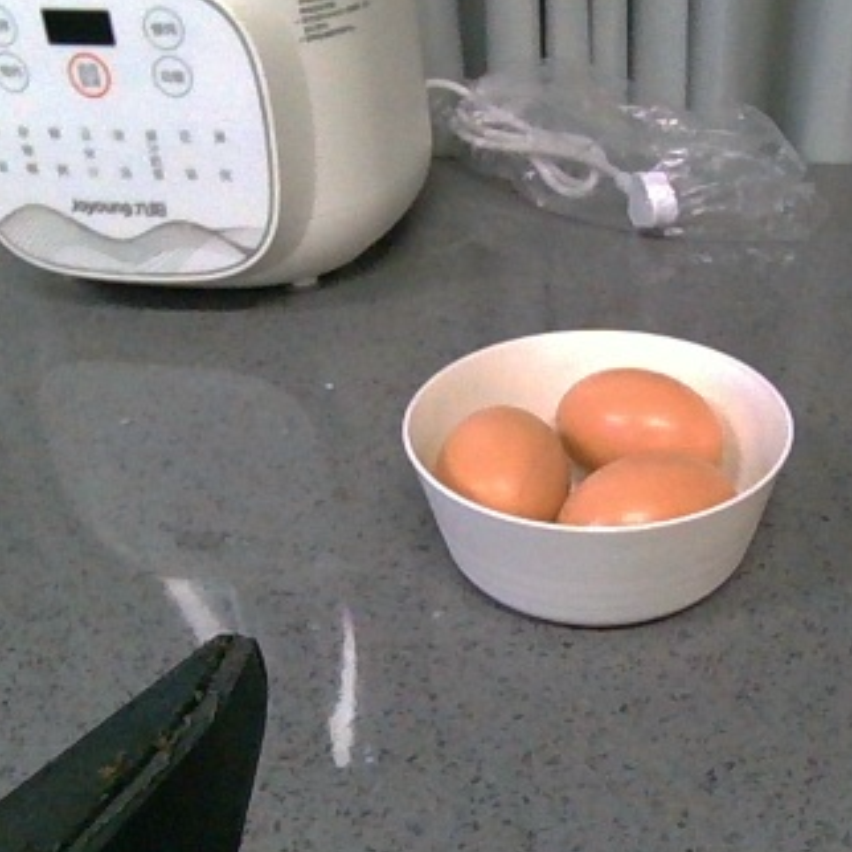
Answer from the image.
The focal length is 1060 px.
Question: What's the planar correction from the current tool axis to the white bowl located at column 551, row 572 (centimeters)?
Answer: Move the gripper 2 cm to the left and 11 cm down.

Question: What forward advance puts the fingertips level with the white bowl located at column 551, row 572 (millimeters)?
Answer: That'd be 159 mm.

